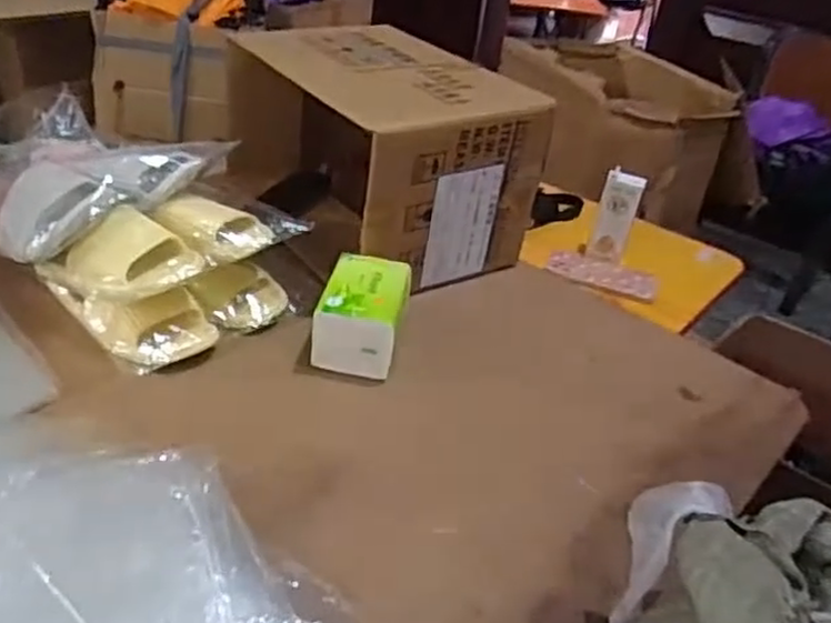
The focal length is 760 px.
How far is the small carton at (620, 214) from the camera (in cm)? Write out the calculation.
Edges: (629, 172), (599, 259)
True size ≈ 13.6 cm
Size in pixels = sqrt((629 - 599)^2 + (259 - 172)^2) = 92 px
Distance from the camera = focal length * true size / size in pixels = 760 * 13.6 / 92 = 112.3 cm
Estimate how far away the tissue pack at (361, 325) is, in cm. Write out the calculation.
Edges: (373, 256), (342, 374)
True size ≈ 14.0 cm
Size in pixels = sqrt((373 - 342)^2 + (374 - 256)^2) = 122 px
Distance from the camera = focal length * true size / size in pixels = 760 * 14.0 / 122 = 87.2 cm
